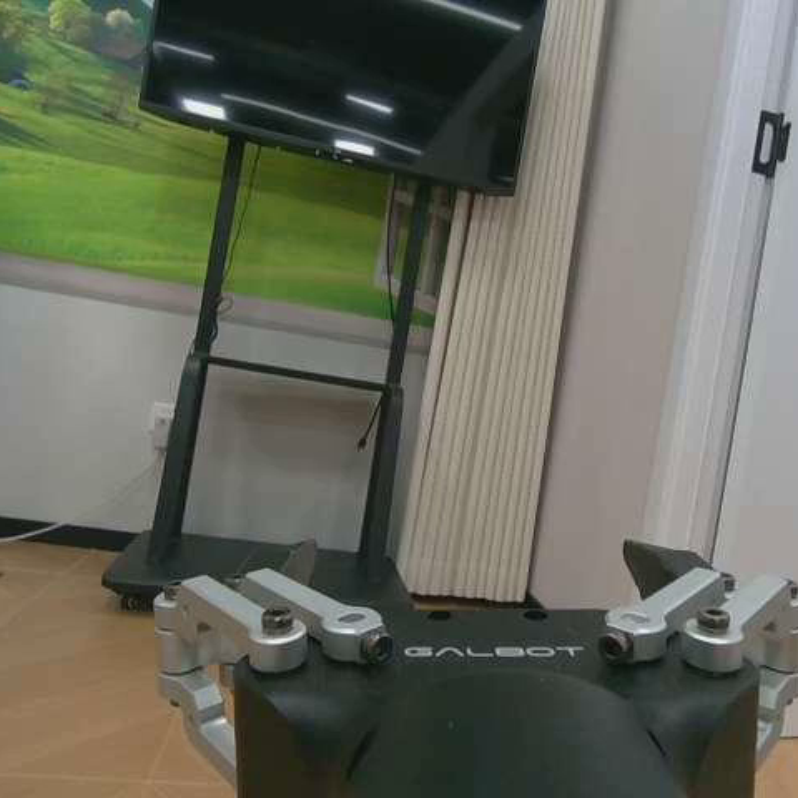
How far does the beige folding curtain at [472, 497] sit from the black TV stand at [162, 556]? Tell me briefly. They're about 0.819 meters apart.
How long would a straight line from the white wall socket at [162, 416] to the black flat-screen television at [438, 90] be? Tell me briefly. Around 1.156 meters, point to point.
